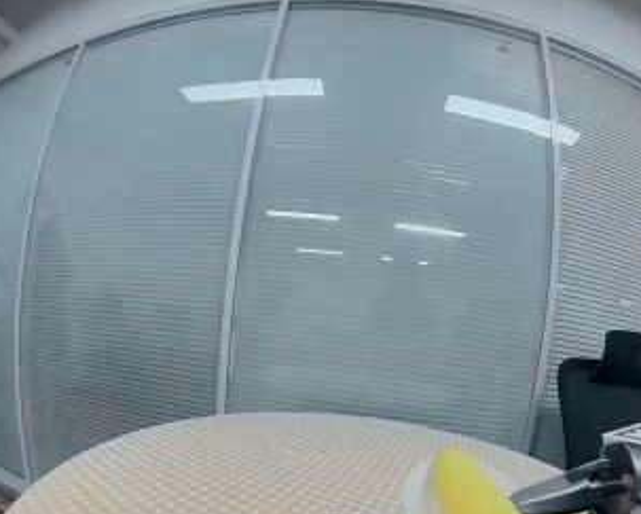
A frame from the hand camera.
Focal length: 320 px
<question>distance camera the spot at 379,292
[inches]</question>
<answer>About 40.4 inches.</answer>
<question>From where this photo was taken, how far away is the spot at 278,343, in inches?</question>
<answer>About 40.2 inches.</answer>
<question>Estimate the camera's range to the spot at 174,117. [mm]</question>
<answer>About 1268 millimetres.</answer>
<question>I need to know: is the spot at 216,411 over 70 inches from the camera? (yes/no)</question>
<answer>No.</answer>
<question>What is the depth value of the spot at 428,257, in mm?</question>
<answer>About 1039 millimetres.</answer>
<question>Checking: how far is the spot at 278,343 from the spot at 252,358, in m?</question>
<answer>About 0.103 metres.</answer>
